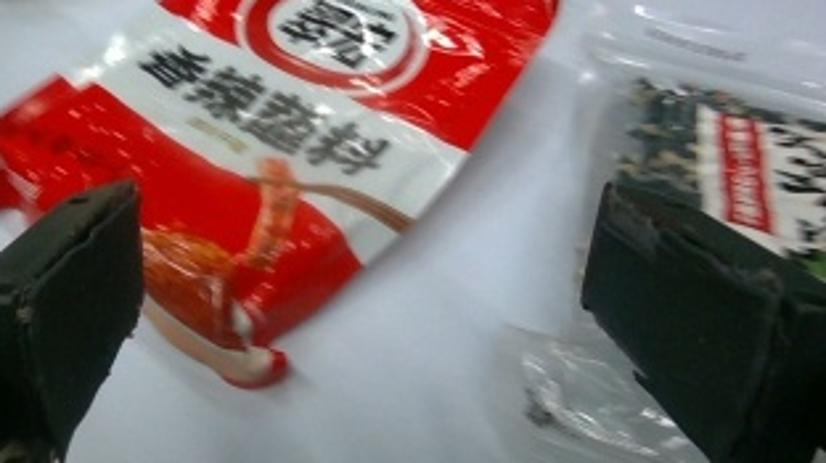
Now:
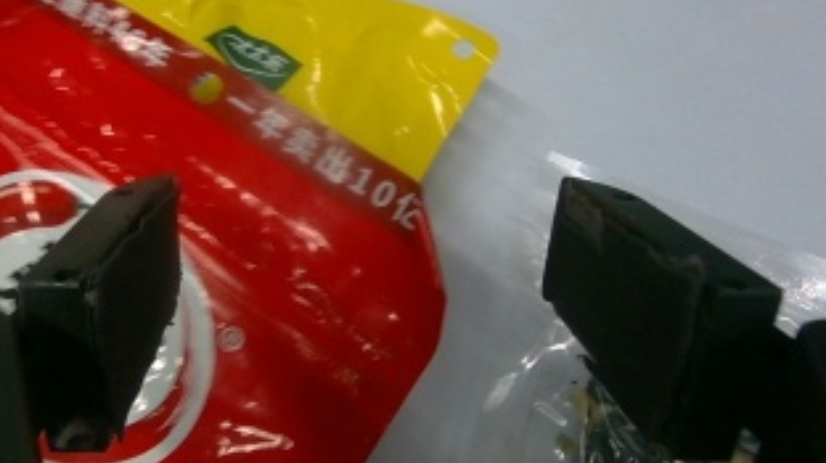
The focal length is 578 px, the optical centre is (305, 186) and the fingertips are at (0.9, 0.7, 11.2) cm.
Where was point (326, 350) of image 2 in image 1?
[491, 25]
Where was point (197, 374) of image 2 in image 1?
[420, 41]
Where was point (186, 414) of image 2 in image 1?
[417, 58]
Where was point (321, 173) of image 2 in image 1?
out of view
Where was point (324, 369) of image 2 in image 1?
[493, 34]
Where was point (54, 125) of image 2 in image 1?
out of view
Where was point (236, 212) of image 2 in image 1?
out of view
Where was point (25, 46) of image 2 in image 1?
out of view
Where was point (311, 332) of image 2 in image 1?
[482, 20]
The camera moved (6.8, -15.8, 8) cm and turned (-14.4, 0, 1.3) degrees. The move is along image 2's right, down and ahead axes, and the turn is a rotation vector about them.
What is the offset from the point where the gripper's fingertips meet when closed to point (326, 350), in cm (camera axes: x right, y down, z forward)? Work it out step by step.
Same point in image 1: (491, 25)
Lens distortion: small
Corrected for the turn = (491, 25) rotated by (14.4, 0, -1.3) degrees = (506, -152)
Shift in y = -152 − 350 = -502 px
Pixels from centre = -152 − 186 = -338 px
Depth = (focal length × move down − pixels from centre × move ahead) / shift = (578 × (-15.8) − (-338) × 8) / (-502) = (-9132.4 − (-2704)) / (-502) = -6428.4 / (-502) = 12.8 cm
Right of the camera = (x − centre x) × depth / focal length = (326 − 305) × 12.8 / 578 = 0.5 cm
Down from the camera = (y − centre y) × depth / focal length = (350 − 186) × 12.8 / 578 = 3.6 cm
From the fingertips = (right, down, depth) − fingertips = (0.5, 3.6, 12.8) − (0.9, 0.7, 11.2) = (-0.4, 2.9, 1.6) cm
Between the fingers? no
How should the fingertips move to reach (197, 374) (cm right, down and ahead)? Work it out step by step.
Same point in image 1: (420, 41)
Lens distortion: small
Corrected for the turn = (420, 41) rotated by (14.4, 0, -1.3) degrees = (427, -131)
Shift in y = -131 − 374 = -505 px
Pixels from centre = -131 − 186 = -317 px
Depth = (focal length × move down − pixels from centre × move ahead) / shift = (578 × (-15.8) − (-317) × 8) / (-505) = (-9132.4 − (-2536)) / (-505) = -6596.4 / (-505) = 13.1 cm
Right of the camera = (x − centre x) × depth / focal length = (197 − 305) × 13.1 / 578 = -2.4 cm
Down from the camera = (y − centre y) × depth / focal length = (374 − 186) × 13.1 / 578 = 4.3 cm
From the fingertips = (right, down, depth) − fingertips = (-2.4, 4.3, 13.1) − (0.9, 0.7, 11.2) = (-3.3, 3.6, 1.9) cm
Between the fingers? no
